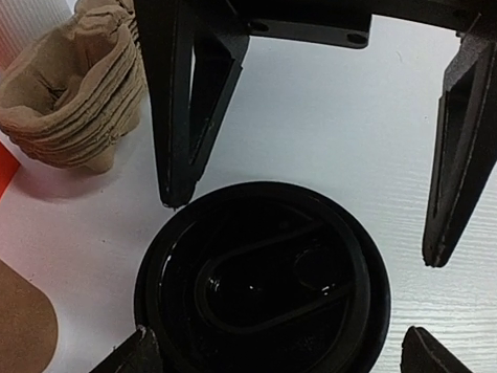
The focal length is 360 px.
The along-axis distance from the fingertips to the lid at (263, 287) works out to 18 millimetres.
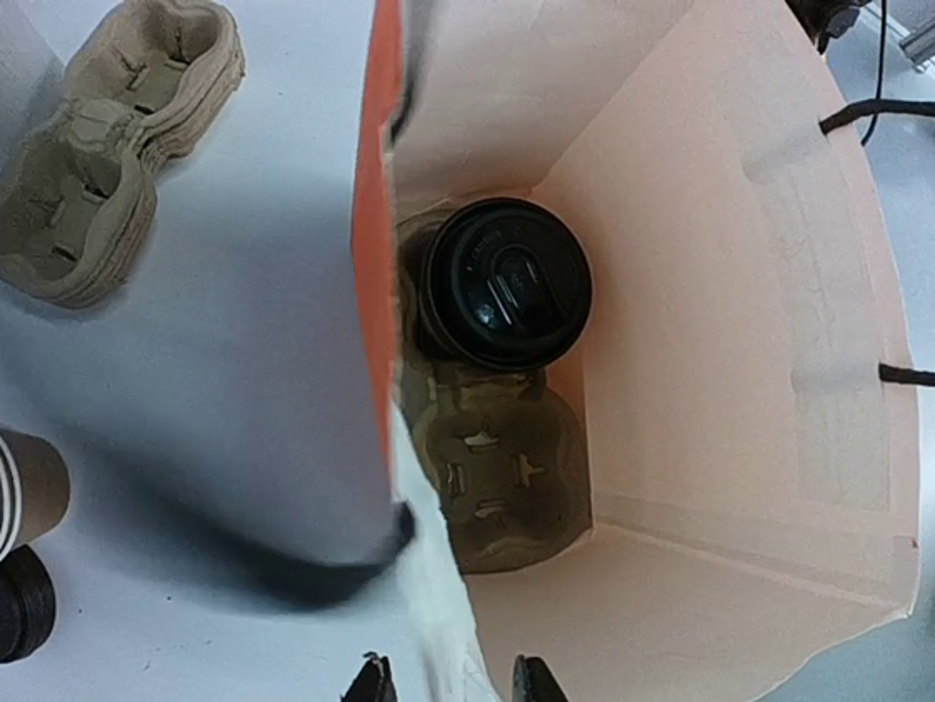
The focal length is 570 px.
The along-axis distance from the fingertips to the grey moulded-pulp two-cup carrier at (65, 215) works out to 255 millimetres.
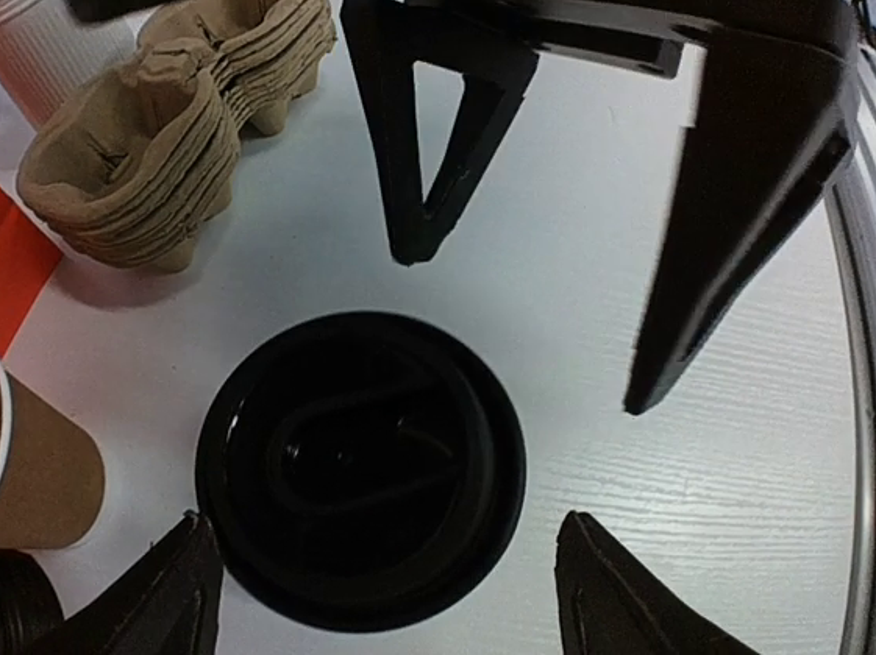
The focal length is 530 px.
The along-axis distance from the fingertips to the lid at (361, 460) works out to 30 millimetres.
